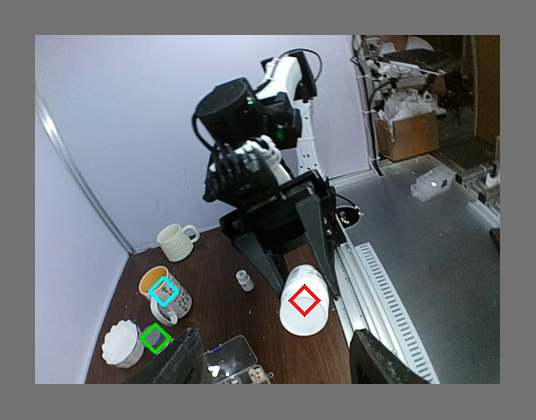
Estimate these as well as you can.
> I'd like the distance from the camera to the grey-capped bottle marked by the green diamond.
39.3 centimeters
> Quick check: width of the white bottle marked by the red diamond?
3.0 centimeters
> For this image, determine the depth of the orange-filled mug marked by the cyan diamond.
49.3 centimeters
